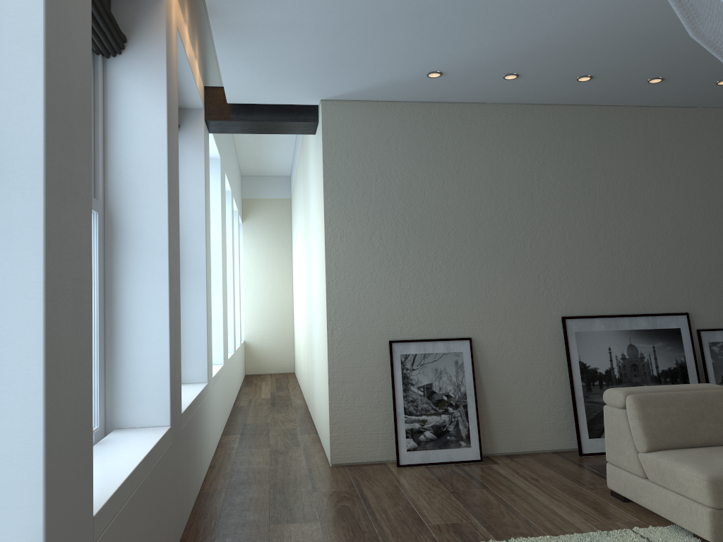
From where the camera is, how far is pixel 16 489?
1448mm

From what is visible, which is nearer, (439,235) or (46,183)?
(46,183)

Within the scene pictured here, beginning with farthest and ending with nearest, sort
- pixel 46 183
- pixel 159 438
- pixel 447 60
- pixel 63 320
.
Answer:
1. pixel 447 60
2. pixel 159 438
3. pixel 63 320
4. pixel 46 183

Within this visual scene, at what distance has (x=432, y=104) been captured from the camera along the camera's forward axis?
17.5 ft

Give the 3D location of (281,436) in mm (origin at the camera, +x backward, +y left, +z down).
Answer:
(-6256, 801, 1654)

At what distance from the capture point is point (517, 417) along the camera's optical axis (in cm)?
527

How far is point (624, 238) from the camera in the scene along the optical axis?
551 cm

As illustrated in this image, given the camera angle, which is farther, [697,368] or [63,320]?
[697,368]

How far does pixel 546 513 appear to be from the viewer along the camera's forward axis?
3.76m

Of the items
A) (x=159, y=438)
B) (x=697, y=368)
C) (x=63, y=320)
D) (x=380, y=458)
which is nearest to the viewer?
(x=63, y=320)

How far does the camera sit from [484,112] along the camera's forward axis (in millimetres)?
5397

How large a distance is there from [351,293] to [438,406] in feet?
3.79

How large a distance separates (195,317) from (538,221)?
303 cm

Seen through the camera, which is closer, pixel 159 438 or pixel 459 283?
pixel 159 438

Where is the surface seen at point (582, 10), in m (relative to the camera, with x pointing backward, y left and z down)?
(-3.74, -1.32, -1.55)

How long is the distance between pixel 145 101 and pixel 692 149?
4746mm

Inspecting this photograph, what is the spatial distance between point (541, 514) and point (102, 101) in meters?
3.42

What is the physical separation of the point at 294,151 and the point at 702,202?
671 cm

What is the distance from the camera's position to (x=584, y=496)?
406 centimetres

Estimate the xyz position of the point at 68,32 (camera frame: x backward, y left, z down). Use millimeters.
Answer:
(-1696, 793, -645)

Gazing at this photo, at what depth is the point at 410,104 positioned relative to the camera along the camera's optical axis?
530cm

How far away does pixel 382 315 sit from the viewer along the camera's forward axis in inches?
203

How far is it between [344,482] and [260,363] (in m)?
7.99
